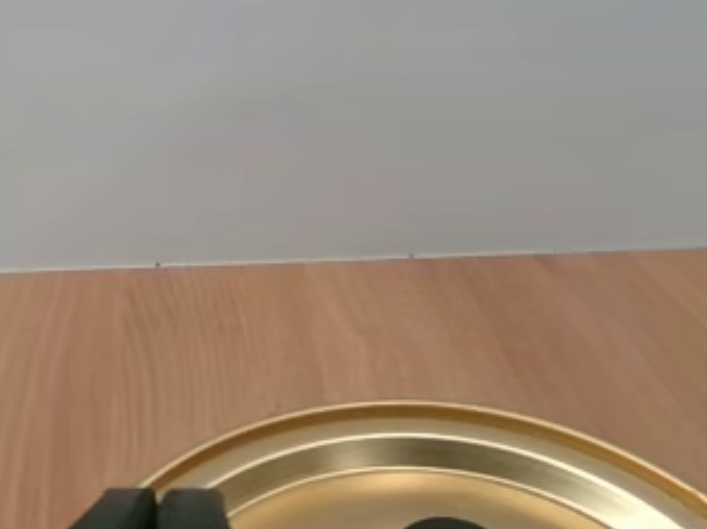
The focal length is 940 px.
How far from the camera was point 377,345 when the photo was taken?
0.435 m

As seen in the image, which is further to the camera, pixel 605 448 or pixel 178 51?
pixel 178 51

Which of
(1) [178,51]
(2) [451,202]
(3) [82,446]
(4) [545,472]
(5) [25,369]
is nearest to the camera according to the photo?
(4) [545,472]

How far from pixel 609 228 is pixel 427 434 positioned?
0.307 metres

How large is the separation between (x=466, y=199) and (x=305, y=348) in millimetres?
132

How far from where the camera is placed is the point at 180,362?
416 millimetres

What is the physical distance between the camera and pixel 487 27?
0.463 m

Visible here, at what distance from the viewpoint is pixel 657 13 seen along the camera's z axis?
47.4 cm

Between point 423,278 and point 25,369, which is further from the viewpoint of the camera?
point 423,278

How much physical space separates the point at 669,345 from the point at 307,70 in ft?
0.705

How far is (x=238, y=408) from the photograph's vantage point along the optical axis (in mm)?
386

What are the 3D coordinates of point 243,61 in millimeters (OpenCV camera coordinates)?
(-54, -98, 450)

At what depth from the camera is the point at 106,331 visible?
0.436 m

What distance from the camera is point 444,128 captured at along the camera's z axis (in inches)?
19.07

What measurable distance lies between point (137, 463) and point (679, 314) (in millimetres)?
276

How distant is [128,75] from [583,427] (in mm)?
262

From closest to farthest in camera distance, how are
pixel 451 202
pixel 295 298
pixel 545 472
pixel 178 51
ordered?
1. pixel 545 472
2. pixel 178 51
3. pixel 295 298
4. pixel 451 202

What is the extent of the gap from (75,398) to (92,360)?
2.9 cm

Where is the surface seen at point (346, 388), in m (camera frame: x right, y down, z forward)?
(-0.004, 0.054, 0.403)

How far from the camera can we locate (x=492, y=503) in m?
0.243

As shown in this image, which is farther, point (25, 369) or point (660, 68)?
point (660, 68)

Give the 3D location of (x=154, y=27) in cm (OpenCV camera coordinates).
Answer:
(-9.4, -11.1, 43.5)

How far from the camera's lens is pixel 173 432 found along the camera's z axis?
37.0 centimetres
